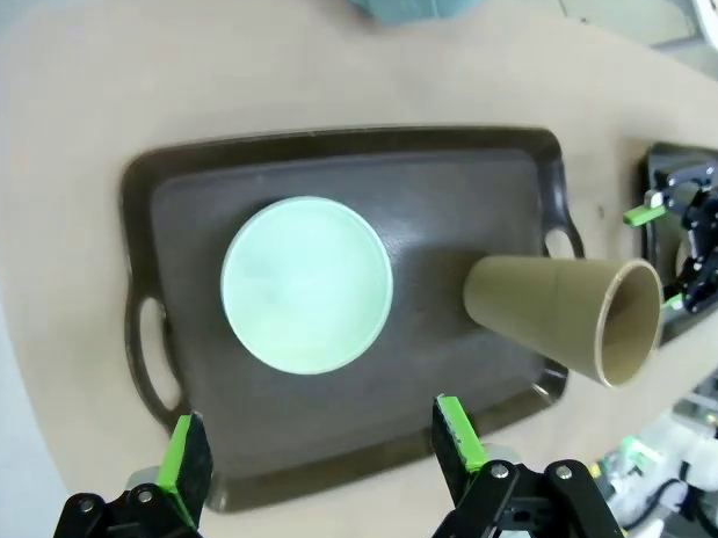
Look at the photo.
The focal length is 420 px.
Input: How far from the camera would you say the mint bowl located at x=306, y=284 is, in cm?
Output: 32 cm
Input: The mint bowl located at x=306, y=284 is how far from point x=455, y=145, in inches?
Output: 7 in
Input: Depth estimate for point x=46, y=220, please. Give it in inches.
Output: 10 in
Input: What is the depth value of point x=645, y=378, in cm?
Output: 52 cm
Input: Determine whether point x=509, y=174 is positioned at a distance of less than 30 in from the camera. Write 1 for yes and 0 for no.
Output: 1
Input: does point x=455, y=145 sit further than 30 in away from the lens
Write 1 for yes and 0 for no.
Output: 0
